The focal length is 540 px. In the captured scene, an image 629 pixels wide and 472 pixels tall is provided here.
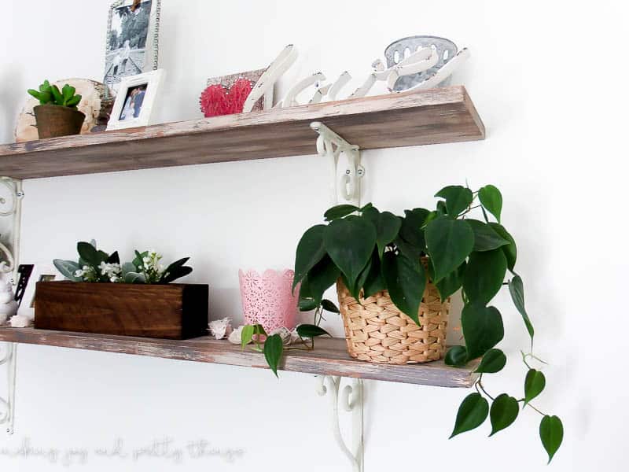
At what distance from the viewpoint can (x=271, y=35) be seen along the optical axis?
1.10 m

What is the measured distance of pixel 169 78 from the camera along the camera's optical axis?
1.21 meters

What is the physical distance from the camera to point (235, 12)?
1.14 meters

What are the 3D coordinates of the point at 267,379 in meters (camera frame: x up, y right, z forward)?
(-0.28, -0.09, 1.06)

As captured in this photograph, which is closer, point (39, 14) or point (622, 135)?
point (622, 135)

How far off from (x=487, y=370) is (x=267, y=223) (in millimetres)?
522

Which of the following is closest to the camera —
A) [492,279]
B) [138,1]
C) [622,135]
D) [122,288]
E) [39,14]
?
[492,279]

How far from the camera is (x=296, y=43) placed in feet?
3.53

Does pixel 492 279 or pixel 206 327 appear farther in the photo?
pixel 206 327

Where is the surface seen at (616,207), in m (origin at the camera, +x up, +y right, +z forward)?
(0.04, 0.46, 0.83)

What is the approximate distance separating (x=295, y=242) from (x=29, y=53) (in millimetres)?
933

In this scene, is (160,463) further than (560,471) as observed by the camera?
Yes

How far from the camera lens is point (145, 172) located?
3.98 ft

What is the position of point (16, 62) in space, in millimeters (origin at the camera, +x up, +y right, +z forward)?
(457, -784, 1430)

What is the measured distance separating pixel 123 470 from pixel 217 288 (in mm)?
475

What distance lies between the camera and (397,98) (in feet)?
2.48

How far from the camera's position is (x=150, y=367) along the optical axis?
1182 mm

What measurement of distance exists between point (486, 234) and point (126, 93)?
735 millimetres

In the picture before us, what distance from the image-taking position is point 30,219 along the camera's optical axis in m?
1.36

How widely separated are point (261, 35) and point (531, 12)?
52 cm

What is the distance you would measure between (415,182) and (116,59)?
2.26 feet

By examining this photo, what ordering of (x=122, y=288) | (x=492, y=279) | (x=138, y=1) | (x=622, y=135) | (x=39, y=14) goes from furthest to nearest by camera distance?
1. (x=39, y=14)
2. (x=138, y=1)
3. (x=122, y=288)
4. (x=622, y=135)
5. (x=492, y=279)

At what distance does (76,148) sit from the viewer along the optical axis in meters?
1.02
